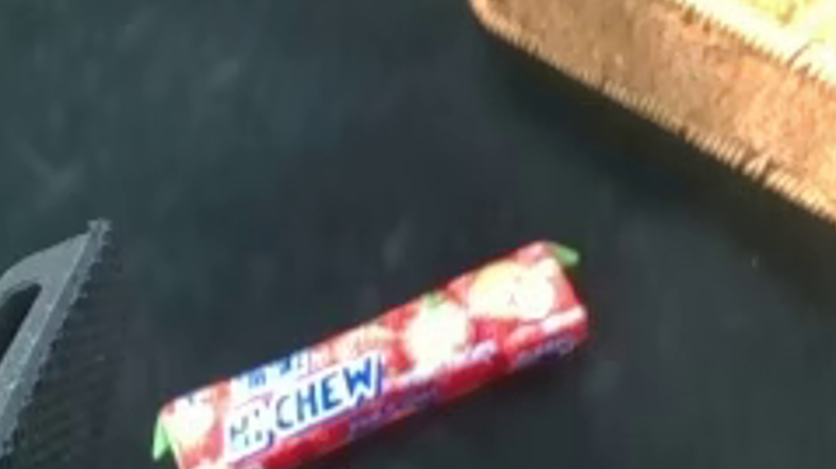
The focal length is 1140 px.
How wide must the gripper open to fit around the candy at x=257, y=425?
Approximately 30 millimetres.
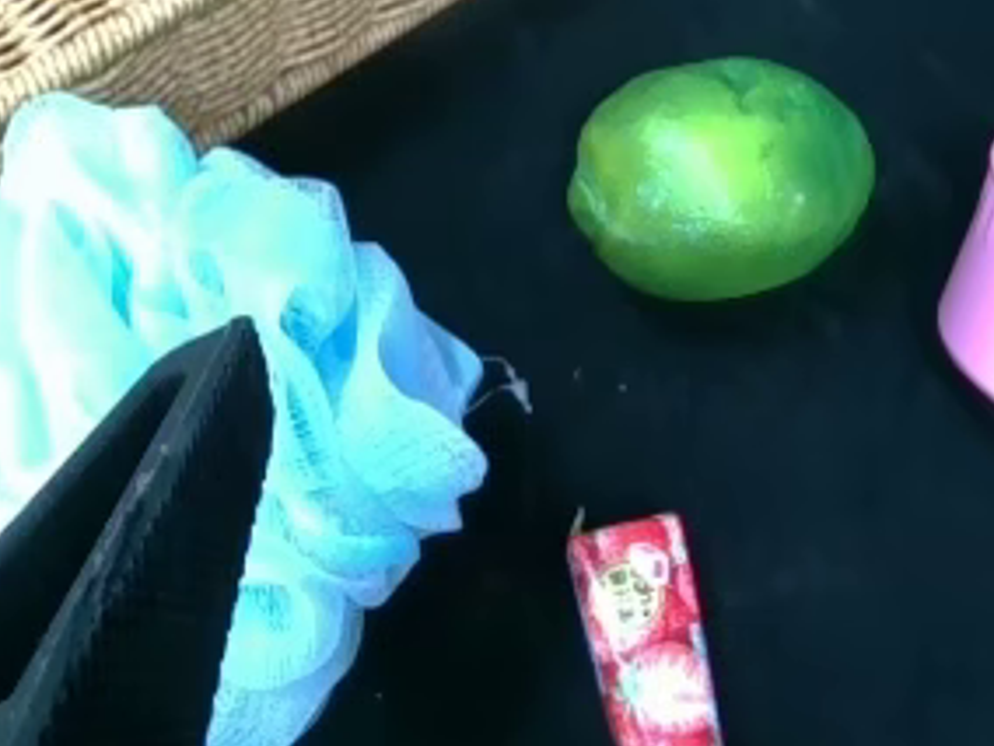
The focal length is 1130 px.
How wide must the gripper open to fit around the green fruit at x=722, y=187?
Approximately 80 millimetres.
